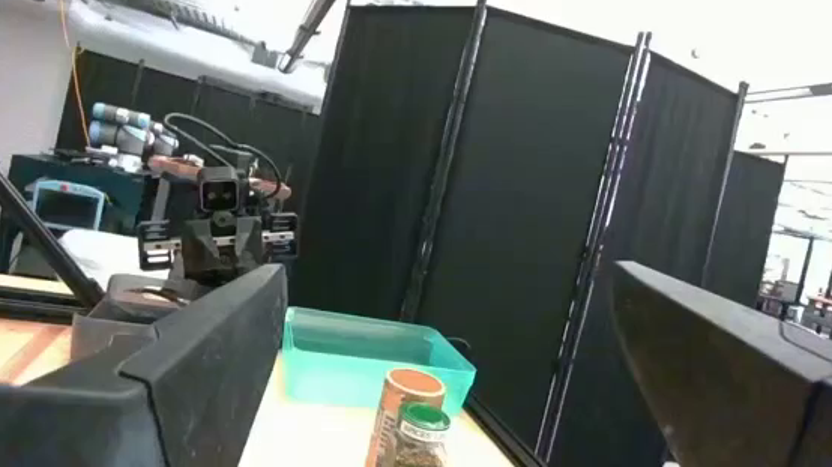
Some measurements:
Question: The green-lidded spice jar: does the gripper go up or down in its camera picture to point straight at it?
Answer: down

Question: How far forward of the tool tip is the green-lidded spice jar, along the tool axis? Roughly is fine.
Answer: ~20 cm

